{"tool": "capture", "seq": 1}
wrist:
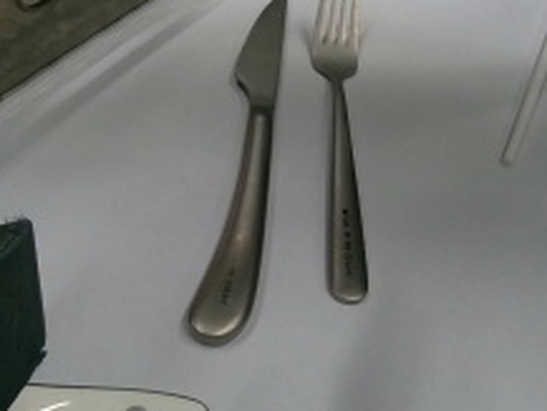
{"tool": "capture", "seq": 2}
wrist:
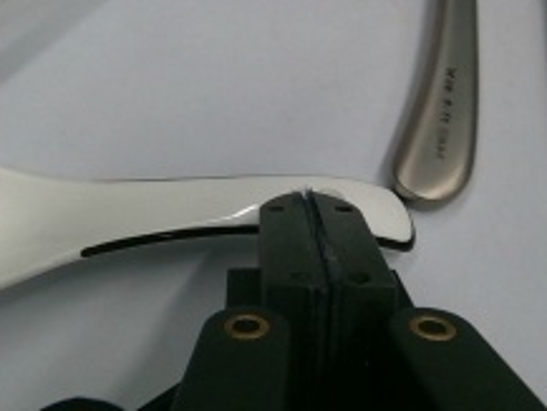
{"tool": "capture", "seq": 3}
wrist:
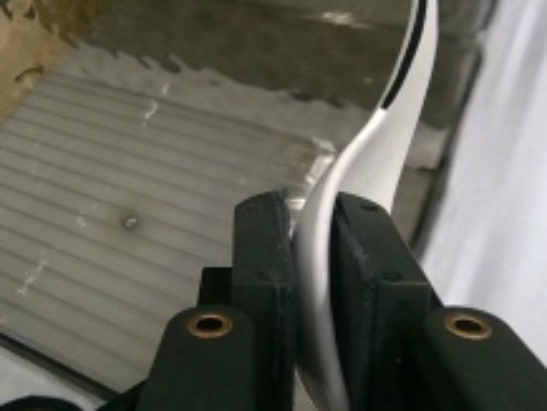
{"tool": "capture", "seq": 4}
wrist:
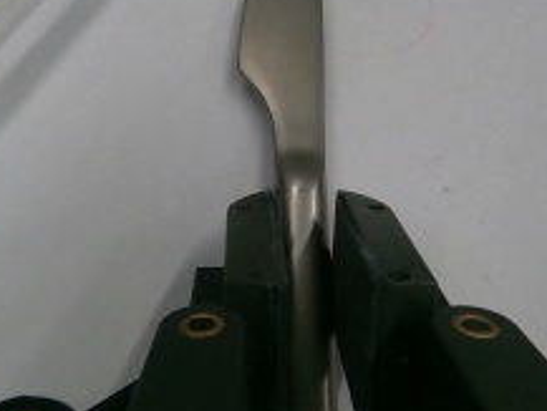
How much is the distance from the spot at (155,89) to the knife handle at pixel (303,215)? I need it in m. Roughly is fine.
~0.06 metres.
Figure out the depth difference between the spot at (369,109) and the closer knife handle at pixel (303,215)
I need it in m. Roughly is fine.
~0.03 metres.
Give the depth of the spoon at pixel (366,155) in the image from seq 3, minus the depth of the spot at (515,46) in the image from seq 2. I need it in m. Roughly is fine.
-0.03 metres.
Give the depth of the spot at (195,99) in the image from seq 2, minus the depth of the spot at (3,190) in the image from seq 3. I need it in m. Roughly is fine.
-0.14 metres.
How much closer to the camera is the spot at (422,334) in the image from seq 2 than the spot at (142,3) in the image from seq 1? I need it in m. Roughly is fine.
0.23 metres.
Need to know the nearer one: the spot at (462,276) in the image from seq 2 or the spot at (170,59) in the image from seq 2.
The spot at (462,276) in the image from seq 2.
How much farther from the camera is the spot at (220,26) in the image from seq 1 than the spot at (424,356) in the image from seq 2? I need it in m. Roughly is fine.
0.23 metres.
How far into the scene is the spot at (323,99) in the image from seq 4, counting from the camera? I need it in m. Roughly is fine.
~0.12 metres.
